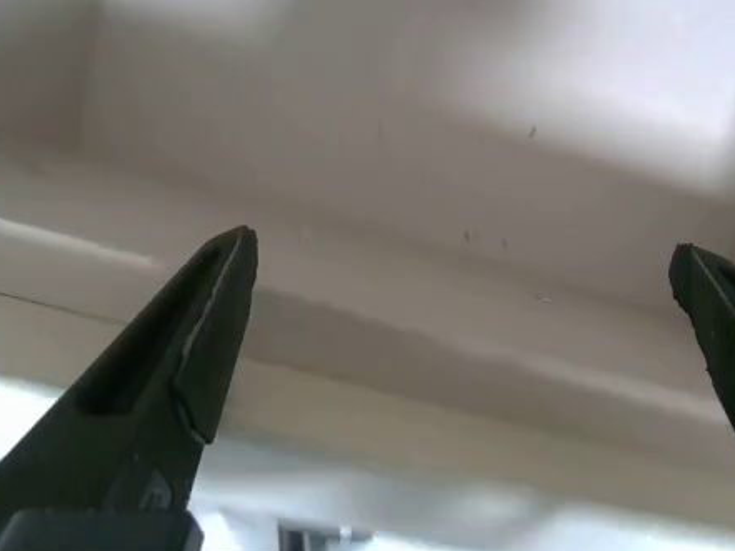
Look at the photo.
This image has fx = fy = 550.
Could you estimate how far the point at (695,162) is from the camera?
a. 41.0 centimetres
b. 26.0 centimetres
b
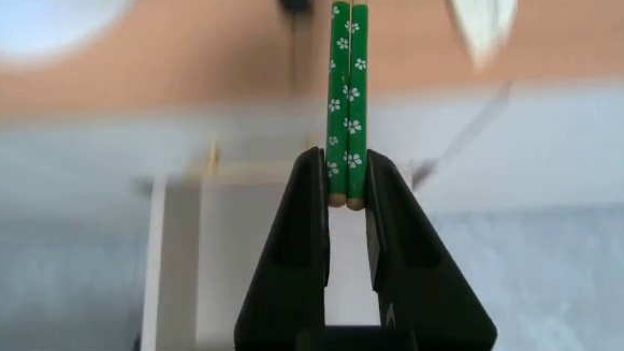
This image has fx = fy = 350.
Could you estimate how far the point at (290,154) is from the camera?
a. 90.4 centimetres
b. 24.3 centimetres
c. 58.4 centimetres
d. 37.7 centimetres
d
